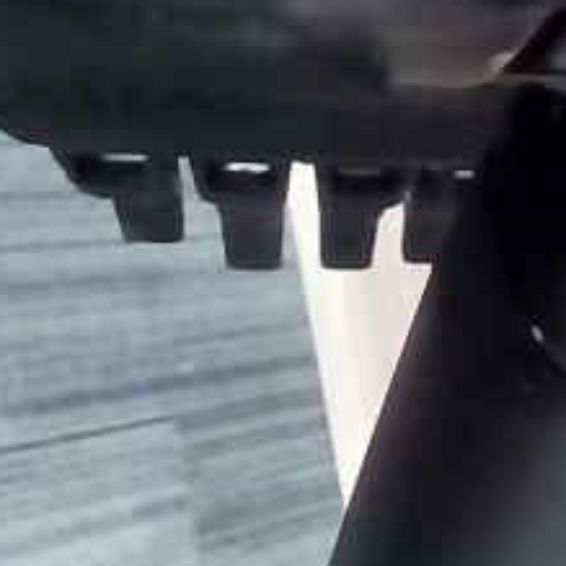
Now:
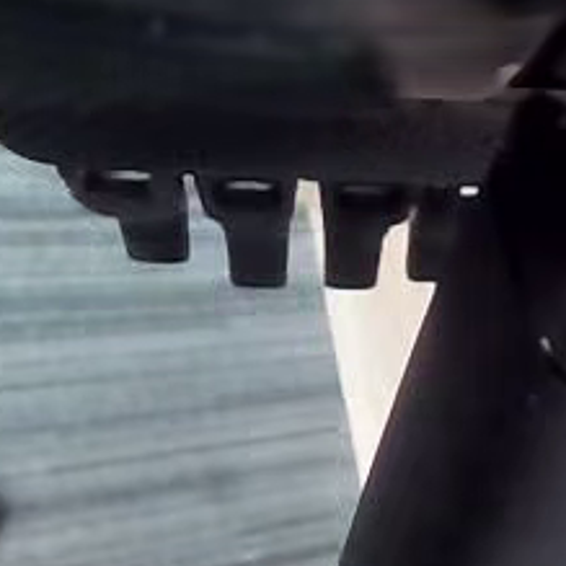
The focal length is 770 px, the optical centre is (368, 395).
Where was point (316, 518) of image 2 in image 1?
[257, 330]
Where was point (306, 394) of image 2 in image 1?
hidden
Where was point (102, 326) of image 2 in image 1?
out of view
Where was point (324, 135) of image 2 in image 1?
on the gripper
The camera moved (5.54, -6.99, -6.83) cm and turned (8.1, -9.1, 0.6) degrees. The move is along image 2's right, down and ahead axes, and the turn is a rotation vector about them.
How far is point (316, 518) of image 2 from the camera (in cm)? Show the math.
Match in image 1: (257, 330)
Lens distortion: small
Corrected for the turn = (257, 330) rotated by (-8.1, 9.1, -0.6) degrees = (380, 440)
Disparity in y = 440 - 518 = -78 px
Pixels from centre = 440 - 395 = 45 px
Depth = (focal length * move down - pixels from centre * move ahead) / disparity = (770 * (-6.99) - 45 * (-6.83)) / (-78) = (-5382.3 - (-307.35)) / (-78) = -5074.95 / (-78) = 65.1 cm
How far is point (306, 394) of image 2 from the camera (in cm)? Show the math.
Match in image 1: hidden, so can't triangulate
Depth ≈ 67.4 cm
